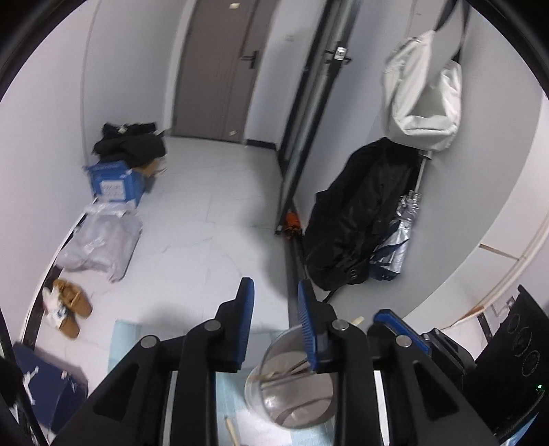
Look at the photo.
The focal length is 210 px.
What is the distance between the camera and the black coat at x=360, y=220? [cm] 45.4 centimetres from the camera.
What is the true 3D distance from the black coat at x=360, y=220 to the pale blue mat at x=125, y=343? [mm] 528 millimetres or so.
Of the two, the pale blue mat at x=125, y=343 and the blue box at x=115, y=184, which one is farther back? That's the blue box.
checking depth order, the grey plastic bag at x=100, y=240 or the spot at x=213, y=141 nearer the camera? The grey plastic bag at x=100, y=240, I think.
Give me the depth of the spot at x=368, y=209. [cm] I'd estimate 43.3 centimetres.
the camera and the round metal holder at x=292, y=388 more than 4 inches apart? Yes
